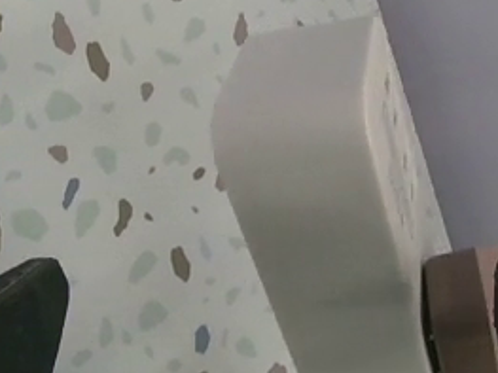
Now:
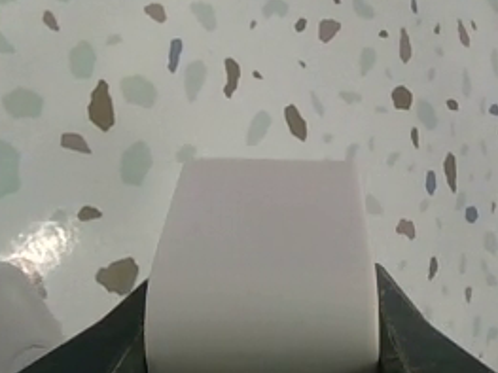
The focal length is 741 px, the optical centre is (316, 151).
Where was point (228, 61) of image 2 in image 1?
[122, 202]
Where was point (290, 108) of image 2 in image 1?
[177, 250]
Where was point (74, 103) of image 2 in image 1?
out of view
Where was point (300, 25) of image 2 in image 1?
[198, 174]
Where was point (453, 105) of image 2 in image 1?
hidden
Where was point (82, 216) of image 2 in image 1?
out of view
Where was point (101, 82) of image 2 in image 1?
out of view
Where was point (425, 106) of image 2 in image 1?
hidden
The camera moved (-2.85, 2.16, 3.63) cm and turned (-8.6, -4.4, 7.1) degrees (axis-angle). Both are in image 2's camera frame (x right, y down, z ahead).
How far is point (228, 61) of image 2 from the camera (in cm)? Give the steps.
Match in image 1: (122, 202)
Lens distortion: small
Corrected for the turn = (122, 202) rotated by (8.6, 4.4, -7.1) degrees = (183, 111)
Parallax in y = 111 - 61 = 50 px
Pixels from centre = 111 - 151 = -40 px
Depth = (focal length * move down - pixels from centre * move ahead) / parallax = (741 * 2.16 - (-40) * 3.63) / 50 = (1600.56 - (-145.2)) / 50 = 1745.76 / 50 = 34.9 cm
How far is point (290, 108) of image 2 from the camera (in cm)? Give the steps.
Match in image 1: (177, 250)
Lens distortion: small
Corrected for the turn = (177, 250) rotated by (8.6, 4.4, -7.1) degrees = (242, 151)
Parallax in x = 242 - 290 = -48 px
Pixels from centre = 242 - 316 = -74 px
Depth = (focal length * move right - pixels from centre * move ahead) / parallax = (741 * (-2.85) - (-74) * 3.63) / (-48) = (-2111.85 - (-268.62)) / (-48) = -1843.23 / (-48) = 38.4 cm
